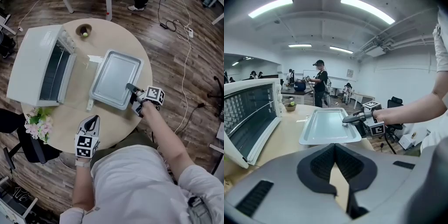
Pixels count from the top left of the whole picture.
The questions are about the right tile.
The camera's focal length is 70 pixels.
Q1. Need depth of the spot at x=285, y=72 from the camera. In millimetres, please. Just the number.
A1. 3665

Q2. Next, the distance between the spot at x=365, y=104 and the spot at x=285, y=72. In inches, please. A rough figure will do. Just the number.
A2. 230

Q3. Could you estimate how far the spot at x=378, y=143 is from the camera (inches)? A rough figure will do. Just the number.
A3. 50

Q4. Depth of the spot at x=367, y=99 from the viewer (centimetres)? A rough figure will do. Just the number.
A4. 342

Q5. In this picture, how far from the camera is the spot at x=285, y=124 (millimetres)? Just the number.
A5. 350

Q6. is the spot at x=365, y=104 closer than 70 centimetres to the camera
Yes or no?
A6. yes

